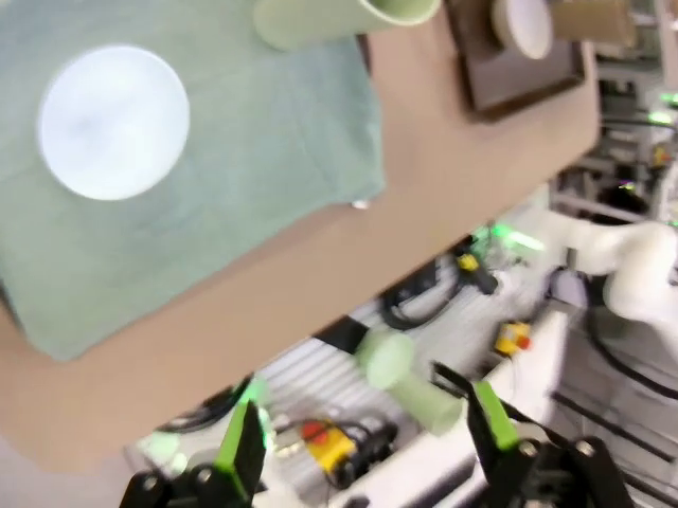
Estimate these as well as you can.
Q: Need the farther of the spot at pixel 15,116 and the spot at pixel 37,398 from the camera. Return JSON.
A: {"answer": "spot at pixel 37,398"}
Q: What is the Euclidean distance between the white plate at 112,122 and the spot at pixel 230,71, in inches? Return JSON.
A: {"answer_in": 4.2}
